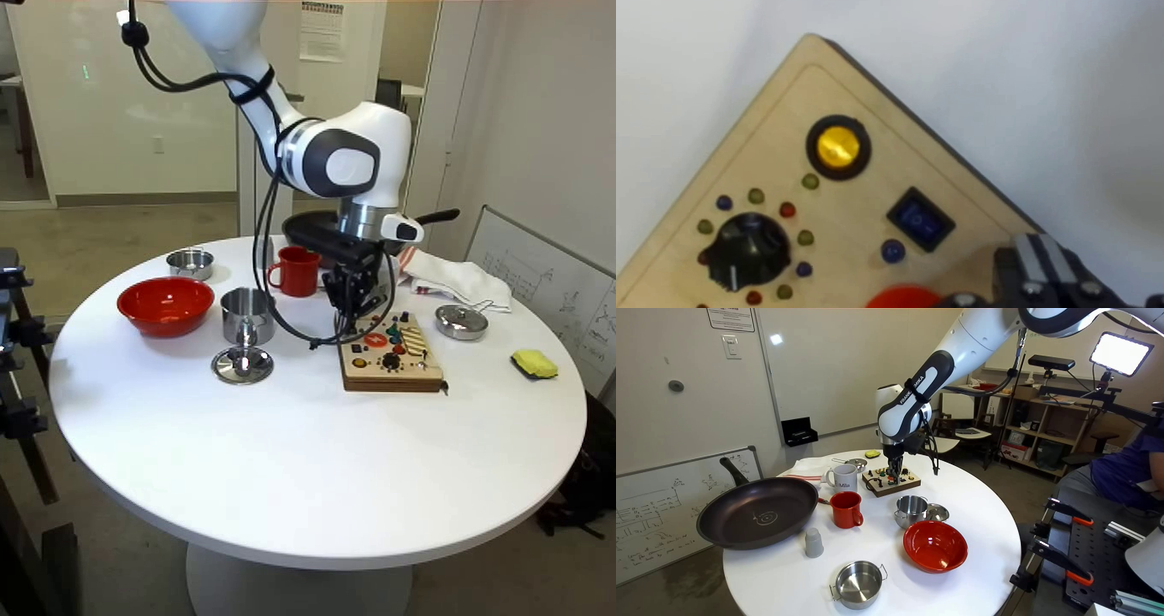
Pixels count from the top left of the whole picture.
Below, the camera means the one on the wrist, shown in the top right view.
A gripper closing on the blue switch at pixel (921, 219) needs an opening of about 2.1 centimetres.
The yellow button at pixel (838, 147) and the blue switch at pixel (921, 219) sit about 3.8 centimetres from each other.
